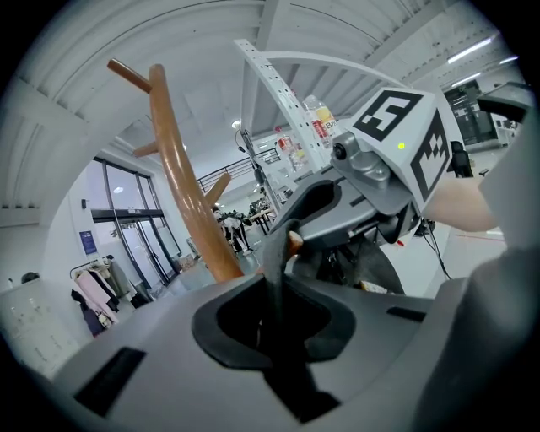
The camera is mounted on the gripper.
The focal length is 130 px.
A string stretched from the surface at (305, 145) to the surface at (198, 273) would measure 14 feet.
Comparing the surface at (198, 273) and the surface at (323, 121), the more distant object is the surface at (198, 273).
The direct distance between the surface at (350, 137) and the surface at (232, 233) works out to 11 feet.
Comparing the surface at (350, 137) with the surface at (175, 285), the object at greater depth is the surface at (175, 285).
